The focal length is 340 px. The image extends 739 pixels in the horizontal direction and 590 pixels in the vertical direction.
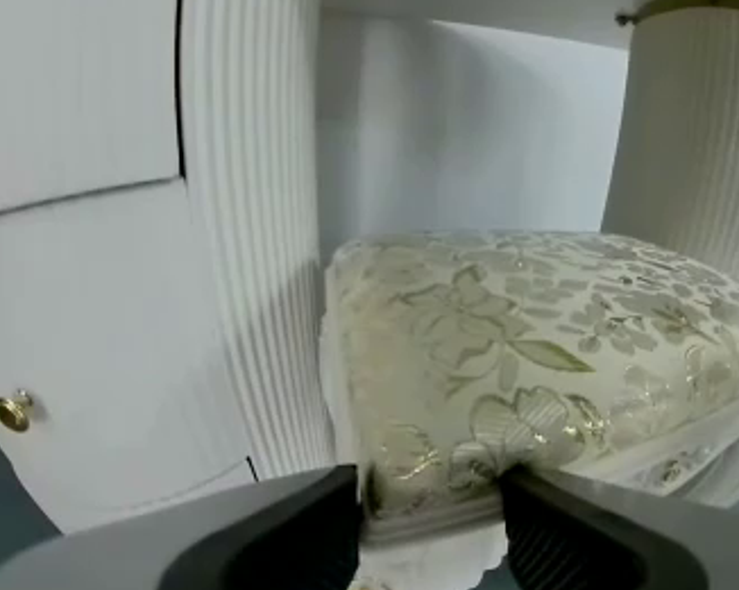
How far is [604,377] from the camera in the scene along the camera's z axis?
101mm

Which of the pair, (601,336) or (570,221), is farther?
(570,221)

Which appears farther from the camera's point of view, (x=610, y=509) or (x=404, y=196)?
(x=404, y=196)

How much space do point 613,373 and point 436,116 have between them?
0.629 metres

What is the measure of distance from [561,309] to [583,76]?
750 millimetres

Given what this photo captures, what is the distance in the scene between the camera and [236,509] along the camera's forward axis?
0.070 meters

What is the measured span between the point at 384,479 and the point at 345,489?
0.068ft

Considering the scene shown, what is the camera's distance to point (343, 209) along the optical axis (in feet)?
2.200

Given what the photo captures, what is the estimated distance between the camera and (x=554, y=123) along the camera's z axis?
2.004ft

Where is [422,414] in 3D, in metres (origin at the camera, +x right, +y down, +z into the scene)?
(0.017, 0.039, 0.106)

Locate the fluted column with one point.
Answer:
(715, 148)

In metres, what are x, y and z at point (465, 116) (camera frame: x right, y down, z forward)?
(0.177, -0.347, 0.599)

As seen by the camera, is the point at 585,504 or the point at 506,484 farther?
the point at 506,484

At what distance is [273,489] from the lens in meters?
0.081

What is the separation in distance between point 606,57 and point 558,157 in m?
0.266

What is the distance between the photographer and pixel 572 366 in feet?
0.330

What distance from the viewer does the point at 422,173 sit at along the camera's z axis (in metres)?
0.651

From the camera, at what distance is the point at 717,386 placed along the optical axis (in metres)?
0.096
